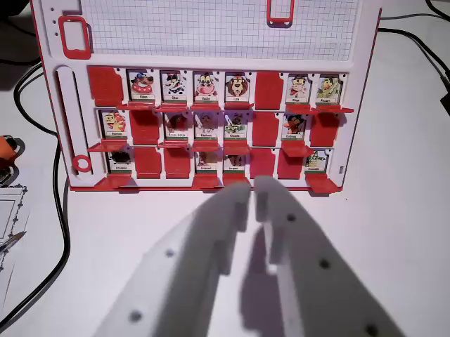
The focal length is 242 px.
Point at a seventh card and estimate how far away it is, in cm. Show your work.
Position in the image: (299, 88)
Edges: (298, 74), (298, 103)
Apparent size = 103 - 74 = 29 px
Actual size: about 2.8 cm
Distance from the camera = focal length * actual size / apparent size = 242 * 2.8 / 29 = 23.4 cm
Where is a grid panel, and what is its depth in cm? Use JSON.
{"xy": [211, 28], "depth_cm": 22.2}
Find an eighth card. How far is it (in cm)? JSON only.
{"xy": [329, 88], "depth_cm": 25.0}
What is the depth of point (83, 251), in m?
0.251
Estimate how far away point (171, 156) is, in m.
0.263
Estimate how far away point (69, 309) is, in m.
0.225
